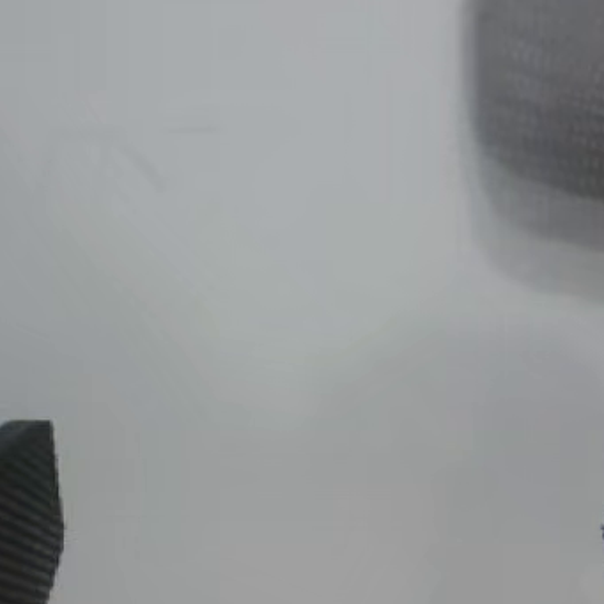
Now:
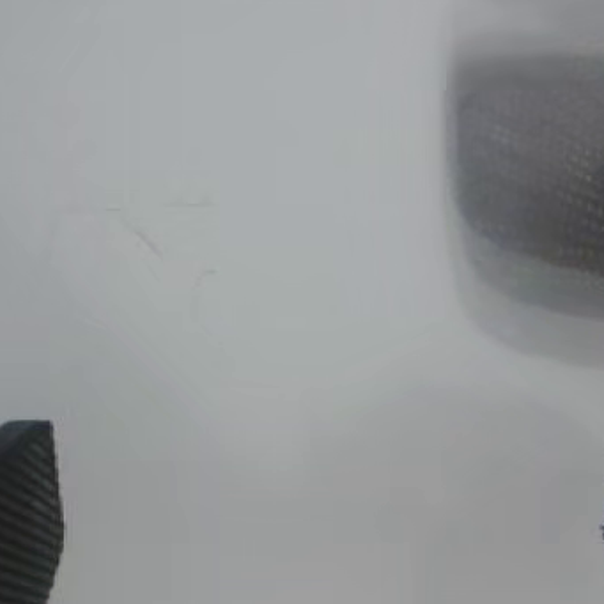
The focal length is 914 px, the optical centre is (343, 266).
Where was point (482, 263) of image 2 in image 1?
[498, 192]
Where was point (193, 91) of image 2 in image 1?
[193, 2]
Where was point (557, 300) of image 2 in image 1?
[576, 232]
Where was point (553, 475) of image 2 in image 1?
[567, 419]
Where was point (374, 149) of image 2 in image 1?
[386, 67]
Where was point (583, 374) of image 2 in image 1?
[601, 312]
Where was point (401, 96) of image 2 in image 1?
[415, 8]
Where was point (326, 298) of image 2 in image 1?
[334, 230]
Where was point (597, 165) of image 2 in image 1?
out of view
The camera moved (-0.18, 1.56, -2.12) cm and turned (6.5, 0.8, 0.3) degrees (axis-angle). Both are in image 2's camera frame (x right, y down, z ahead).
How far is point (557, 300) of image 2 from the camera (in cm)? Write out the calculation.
Same point in image 1: (576, 232)
Lens distortion: small
Corrected for the turn = (576, 232) rotated by (-6.5, -0.8, -0.3) degrees = (563, 335)
Shift in y = 335 - 300 = 35 px
Pixels from centre = 335 - 266 = 69 px
Depth = (focal length * move down - pixels from centre * move ahead) / shift = (914 * 1.56 - 69 * (-2.12)) / 35 = (1425.84 - (-146.28)) / 35 = 1572.12 / 35 = 44.9 cm
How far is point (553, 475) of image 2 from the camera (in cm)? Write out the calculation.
Same point in image 1: (567, 419)
Lens distortion: small
Corrected for the turn = (567, 419) rotated by (-6.5, -0.8, -0.3) degrees = (560, 526)
Shift in y = 526 - 475 = 51 px
Pixels from centre = 526 - 266 = 260 px
Depth = (focal length * move down - pixels from centre * move ahead) / shift = (914 * 1.56 - 260 * (-2.12)) / 51 = (1425.84 - (-551.2)) / 51 = 1977.04 / 51 = 38.8 cm
